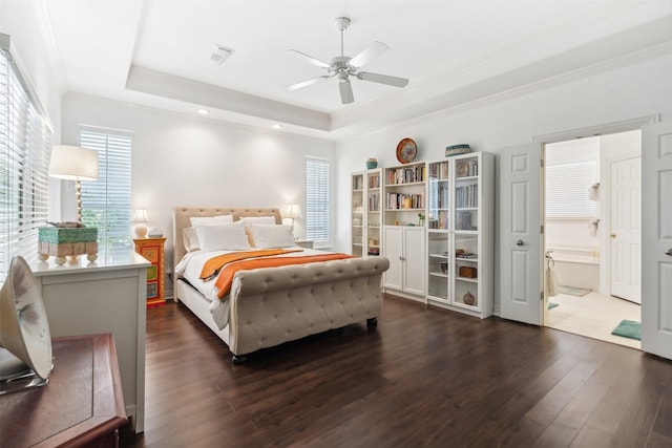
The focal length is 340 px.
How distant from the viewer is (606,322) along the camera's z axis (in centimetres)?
395

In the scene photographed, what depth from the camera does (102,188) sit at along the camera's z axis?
443cm

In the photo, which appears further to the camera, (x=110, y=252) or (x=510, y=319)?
(x=510, y=319)

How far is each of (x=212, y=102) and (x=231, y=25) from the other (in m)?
1.65

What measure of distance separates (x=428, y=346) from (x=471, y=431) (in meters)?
1.25

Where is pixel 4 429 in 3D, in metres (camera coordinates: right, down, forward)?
(-0.78, 0.49, 0.80)

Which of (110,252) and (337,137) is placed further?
(337,137)

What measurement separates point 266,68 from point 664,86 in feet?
13.0

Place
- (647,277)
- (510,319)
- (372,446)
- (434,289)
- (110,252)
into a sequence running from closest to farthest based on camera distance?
1. (372,446)
2. (110,252)
3. (647,277)
4. (510,319)
5. (434,289)

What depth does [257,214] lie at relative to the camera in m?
5.60

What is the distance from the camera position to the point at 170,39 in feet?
11.1

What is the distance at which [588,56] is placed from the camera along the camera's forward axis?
321cm

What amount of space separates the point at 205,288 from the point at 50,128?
2.12m

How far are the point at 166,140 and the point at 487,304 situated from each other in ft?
16.0

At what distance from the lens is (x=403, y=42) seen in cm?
343

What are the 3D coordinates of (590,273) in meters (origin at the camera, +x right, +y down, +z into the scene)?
(4.21, 0.82, 5.64)

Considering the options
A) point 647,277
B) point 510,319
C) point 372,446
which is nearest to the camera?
point 372,446

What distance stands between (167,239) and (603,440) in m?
5.01

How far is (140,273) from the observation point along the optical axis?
1929 millimetres

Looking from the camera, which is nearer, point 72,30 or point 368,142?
point 72,30

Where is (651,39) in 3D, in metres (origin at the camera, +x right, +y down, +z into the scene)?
(2.72, -1.59, 2.94)

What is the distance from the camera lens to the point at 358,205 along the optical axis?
6.08m

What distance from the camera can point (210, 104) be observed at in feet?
15.2
